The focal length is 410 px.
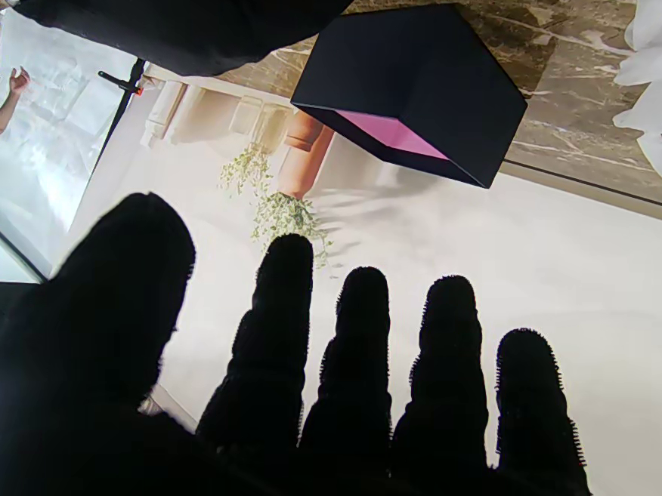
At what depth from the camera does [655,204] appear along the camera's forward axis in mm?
463

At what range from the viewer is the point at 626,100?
0.893ft

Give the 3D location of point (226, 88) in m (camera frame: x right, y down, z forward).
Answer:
(-0.219, -0.333, 0.855)

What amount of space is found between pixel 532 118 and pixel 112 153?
1.111 metres

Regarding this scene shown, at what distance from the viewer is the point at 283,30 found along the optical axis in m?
0.203

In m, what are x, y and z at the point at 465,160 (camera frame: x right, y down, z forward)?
(0.098, -0.064, 0.306)

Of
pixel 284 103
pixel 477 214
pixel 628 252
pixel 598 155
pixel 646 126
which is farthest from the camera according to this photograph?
pixel 284 103

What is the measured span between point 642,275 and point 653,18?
400 mm

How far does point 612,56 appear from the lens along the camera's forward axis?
0.235m

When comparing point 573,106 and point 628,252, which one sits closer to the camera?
point 573,106

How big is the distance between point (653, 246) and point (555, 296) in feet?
0.394

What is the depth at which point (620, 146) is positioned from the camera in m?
0.341

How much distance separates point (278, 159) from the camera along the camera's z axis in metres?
0.784

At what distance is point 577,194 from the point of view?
53.4 cm

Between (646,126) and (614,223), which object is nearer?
(646,126)

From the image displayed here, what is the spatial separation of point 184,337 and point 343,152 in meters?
0.510

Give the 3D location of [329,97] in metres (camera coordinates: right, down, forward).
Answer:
(-0.002, -0.110, 0.301)

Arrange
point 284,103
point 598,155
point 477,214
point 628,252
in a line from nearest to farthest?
point 598,155 < point 628,252 < point 477,214 < point 284,103

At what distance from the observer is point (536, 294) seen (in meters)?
0.548

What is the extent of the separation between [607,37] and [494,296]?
1.322ft

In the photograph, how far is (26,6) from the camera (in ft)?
0.526

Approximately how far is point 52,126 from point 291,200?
1672 millimetres

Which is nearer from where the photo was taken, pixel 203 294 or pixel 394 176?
pixel 394 176
